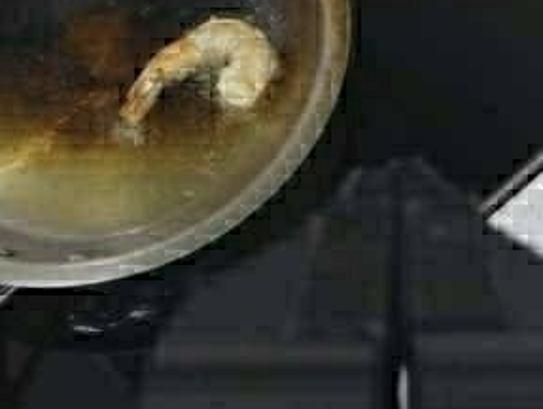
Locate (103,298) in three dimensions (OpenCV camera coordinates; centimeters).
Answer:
(-5.8, 3.2, 43.5)

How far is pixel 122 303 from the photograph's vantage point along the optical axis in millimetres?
434

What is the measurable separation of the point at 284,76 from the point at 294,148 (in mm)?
44

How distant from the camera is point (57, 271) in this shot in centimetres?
41.3

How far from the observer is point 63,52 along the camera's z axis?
0.481 meters

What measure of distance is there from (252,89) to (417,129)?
62mm

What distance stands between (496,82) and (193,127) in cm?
11.4

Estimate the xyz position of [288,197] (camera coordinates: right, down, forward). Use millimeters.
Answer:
(6, -2, 431)

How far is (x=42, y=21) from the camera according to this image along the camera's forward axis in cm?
48.5

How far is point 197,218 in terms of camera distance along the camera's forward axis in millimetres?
418

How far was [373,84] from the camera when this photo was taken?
1.490 ft

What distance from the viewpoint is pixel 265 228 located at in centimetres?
43.1

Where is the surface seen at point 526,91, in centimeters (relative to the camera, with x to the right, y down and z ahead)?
(9.5, -4.2, 44.5)

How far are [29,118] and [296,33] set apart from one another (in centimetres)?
10.6

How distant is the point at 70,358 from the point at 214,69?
0.116 meters

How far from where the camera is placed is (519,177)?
432 mm

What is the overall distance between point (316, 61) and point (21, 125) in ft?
0.388

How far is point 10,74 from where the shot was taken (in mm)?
479
